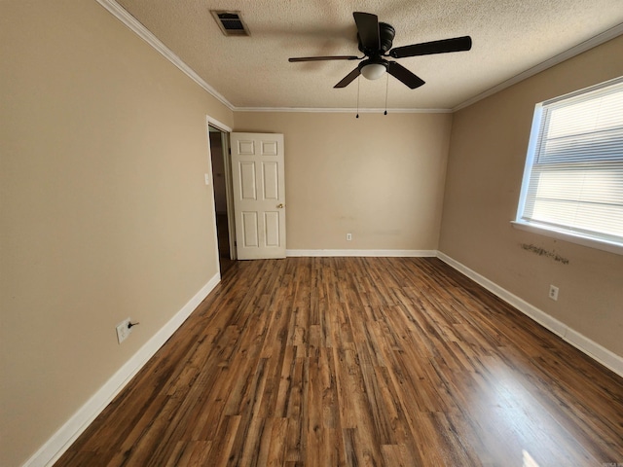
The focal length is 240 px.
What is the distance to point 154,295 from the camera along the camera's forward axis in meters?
1.93

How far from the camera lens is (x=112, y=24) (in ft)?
4.92

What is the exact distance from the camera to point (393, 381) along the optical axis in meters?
1.64

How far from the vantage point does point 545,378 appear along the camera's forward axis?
166 centimetres

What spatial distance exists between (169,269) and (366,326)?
6.24 ft

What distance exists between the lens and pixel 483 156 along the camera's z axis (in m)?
3.12

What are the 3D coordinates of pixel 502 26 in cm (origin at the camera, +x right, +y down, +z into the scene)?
(141, -152, 174)

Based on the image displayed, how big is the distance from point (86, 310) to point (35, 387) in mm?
374

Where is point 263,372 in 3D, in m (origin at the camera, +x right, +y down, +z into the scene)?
(-0.35, 1.01, 1.71)

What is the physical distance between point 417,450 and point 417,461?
5 centimetres

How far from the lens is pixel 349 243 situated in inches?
169

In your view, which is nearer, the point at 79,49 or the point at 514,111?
the point at 79,49

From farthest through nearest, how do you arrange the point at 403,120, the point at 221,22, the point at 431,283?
the point at 403,120 > the point at 431,283 > the point at 221,22

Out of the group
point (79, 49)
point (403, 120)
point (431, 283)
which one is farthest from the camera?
point (403, 120)

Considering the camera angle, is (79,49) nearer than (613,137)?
Yes

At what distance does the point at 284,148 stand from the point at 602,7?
3.34 m

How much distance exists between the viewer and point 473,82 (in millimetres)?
2725

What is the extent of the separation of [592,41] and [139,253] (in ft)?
12.6

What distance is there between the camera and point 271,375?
1688 millimetres

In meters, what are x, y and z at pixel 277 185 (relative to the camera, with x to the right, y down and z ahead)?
(-0.55, -0.79, 3.89)

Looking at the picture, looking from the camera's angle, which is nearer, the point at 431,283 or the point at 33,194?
the point at 33,194

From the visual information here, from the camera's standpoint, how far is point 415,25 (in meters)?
1.74

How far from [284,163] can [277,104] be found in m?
0.88
